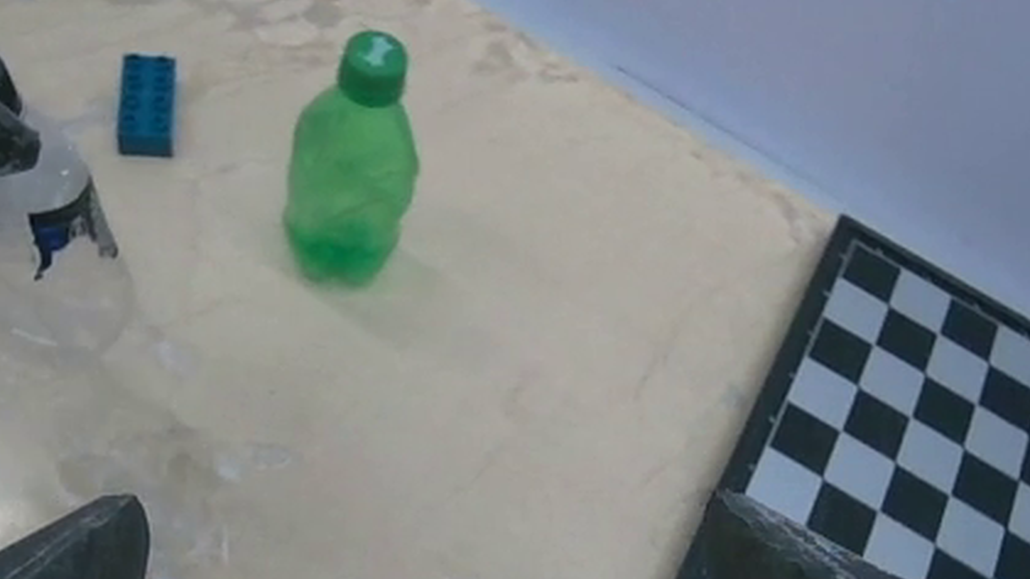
To give the green cap @ 371,77 more sideways clearance from the blue brick @ 148,92, which way should the green cap @ 371,77 be slid in the image, left or right? right
If a bug swapped left and right in a detector, which object would it wrongly call the right one, the green bottle @ 354,153 or the blue brick @ 148,92? the blue brick
If someone claimed the green bottle @ 354,153 is larger than the green cap @ 371,77, would they be in error? no
If your backpack had only a little room left, which would be easier to squeeze in: the green cap @ 371,77 or the green bottle @ 354,153? the green cap
